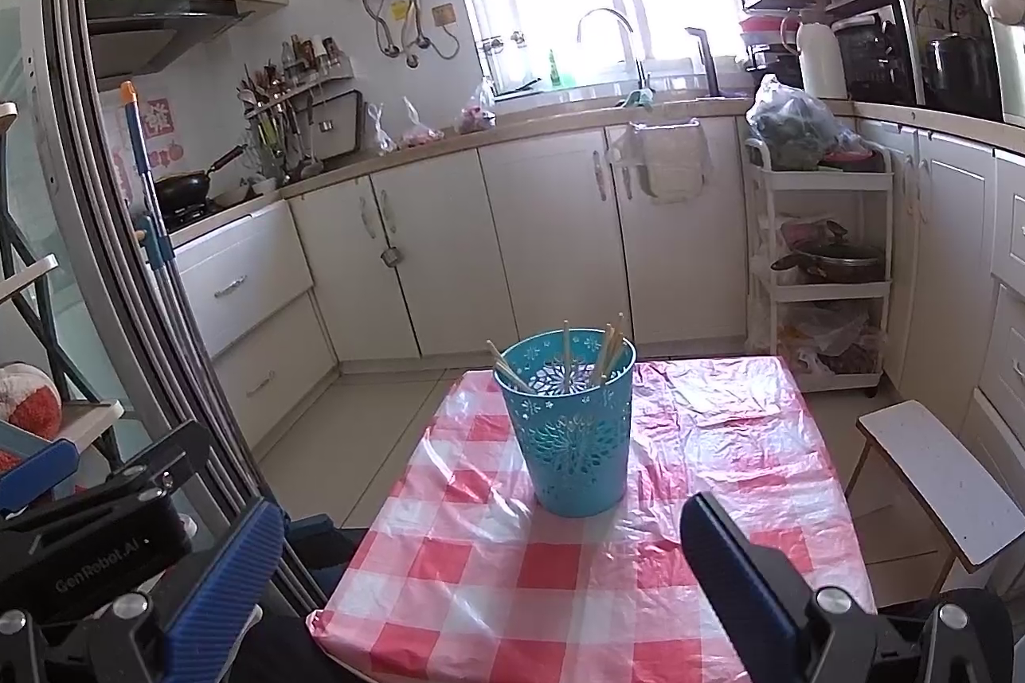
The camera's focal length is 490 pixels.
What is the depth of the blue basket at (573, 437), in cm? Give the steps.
Actual size: about 11.0 cm
Edge pixels: (511, 418), (630, 426)
Apparent size = sqrt((630 - 511)^2 + (426 - 418)^2) = 119 px
Depth = focal length * actual size / apparent size = 490 * 11.0 / 119 = 45.3 cm
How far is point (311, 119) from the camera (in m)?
1.803
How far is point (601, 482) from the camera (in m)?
0.453
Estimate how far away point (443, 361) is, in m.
1.729
